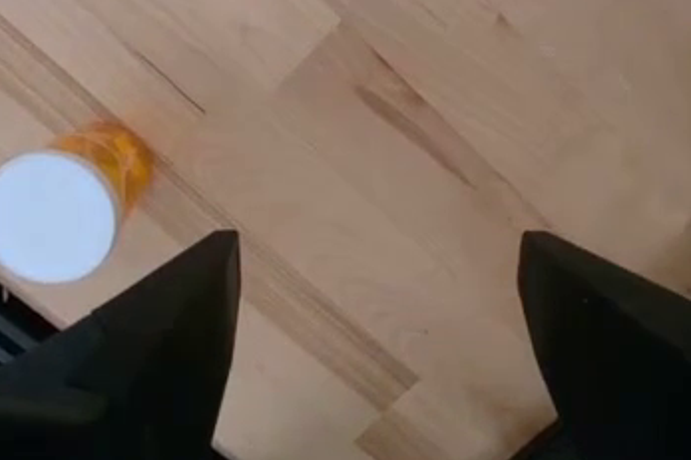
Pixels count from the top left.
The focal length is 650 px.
(1) Report fingertip-to-white cap range. Roughly is fine.
Solution: 15 cm
